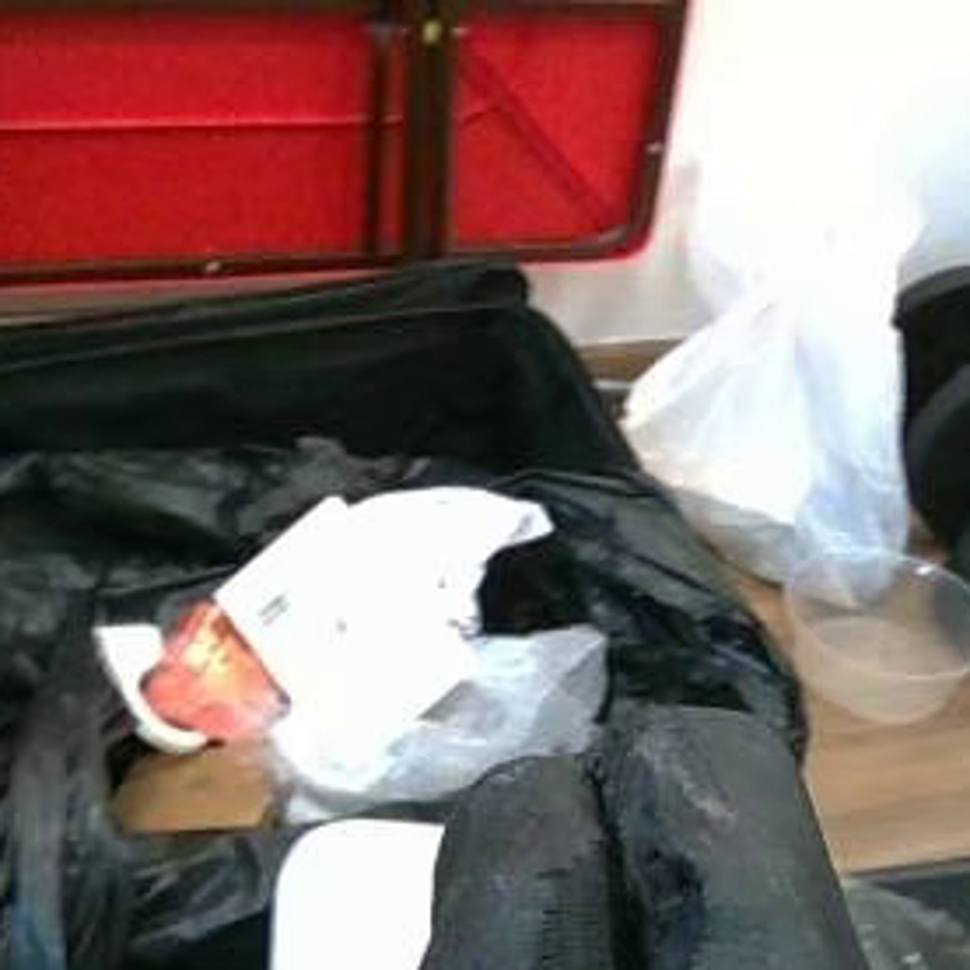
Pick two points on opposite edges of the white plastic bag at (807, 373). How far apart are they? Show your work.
Real span ≈ 21.0 cm
Opposite edges: (655, 367), (896, 378)
Apparent span = sqrt((896 - 655)^2 + (378 - 367)^2) = 241 px
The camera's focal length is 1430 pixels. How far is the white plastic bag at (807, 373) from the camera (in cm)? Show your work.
Distance = focal length * real span / apparent span = 1430 * 21.0 / 241 = 124.6 cm
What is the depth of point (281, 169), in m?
1.169
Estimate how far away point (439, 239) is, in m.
1.171
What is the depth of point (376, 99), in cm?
115.0
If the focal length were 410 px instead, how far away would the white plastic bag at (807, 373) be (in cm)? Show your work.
Distance = focal length * real span / apparent span = 410 * 21.0 / 241 = 35.7 cm
